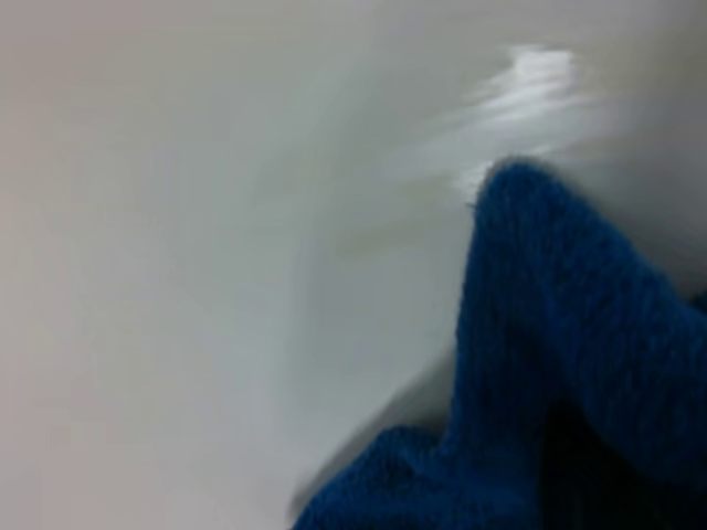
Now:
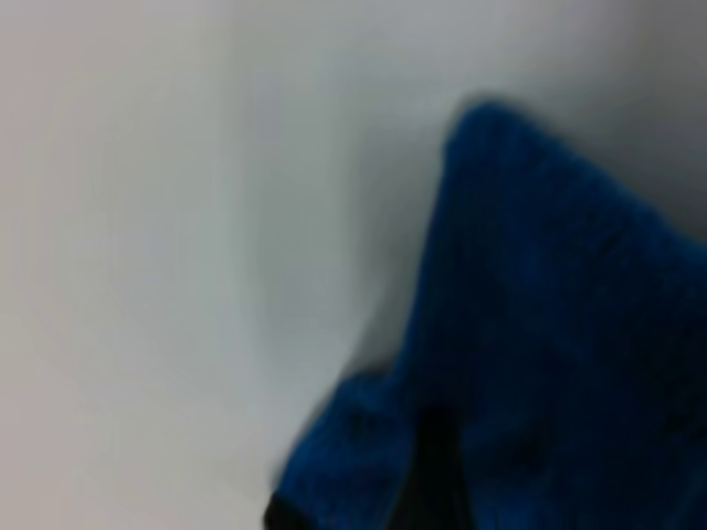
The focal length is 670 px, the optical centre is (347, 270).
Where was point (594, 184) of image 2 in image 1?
moved
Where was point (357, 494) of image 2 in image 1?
out of view
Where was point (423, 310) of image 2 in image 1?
moved
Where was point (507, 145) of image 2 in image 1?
moved
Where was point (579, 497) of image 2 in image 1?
out of view
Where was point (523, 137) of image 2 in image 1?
moved
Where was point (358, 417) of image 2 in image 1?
moved
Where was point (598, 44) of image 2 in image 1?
out of view
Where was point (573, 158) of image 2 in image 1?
moved
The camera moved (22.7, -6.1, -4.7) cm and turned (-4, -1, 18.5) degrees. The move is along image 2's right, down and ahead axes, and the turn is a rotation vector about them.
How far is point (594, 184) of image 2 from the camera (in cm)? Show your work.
Same point in image 1: it moved, so can't triangulate
Estimated depth ~ 10.9 cm
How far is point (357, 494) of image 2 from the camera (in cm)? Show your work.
Same point in image 1: out of view, so can't triangulate
Estimated depth ~ 13.8 cm
